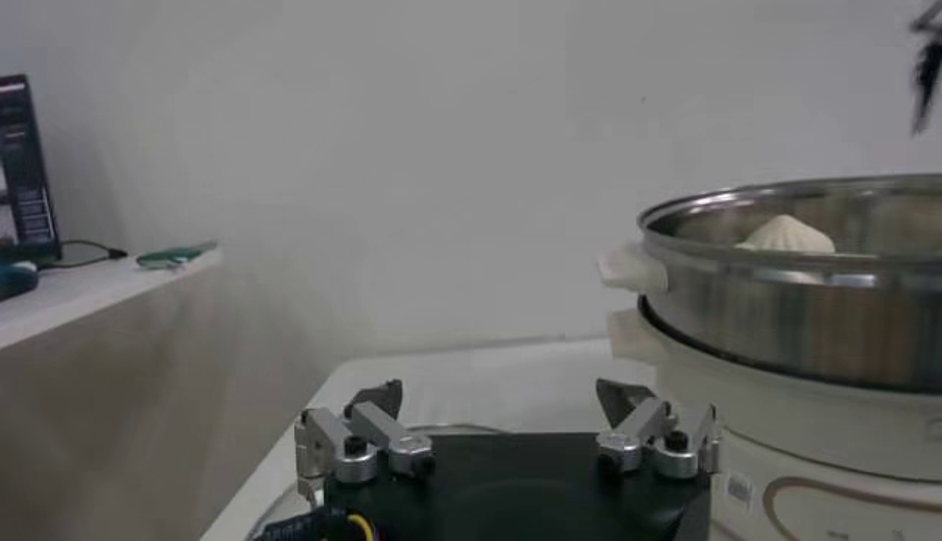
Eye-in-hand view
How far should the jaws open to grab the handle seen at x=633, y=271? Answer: Around 48 mm across.
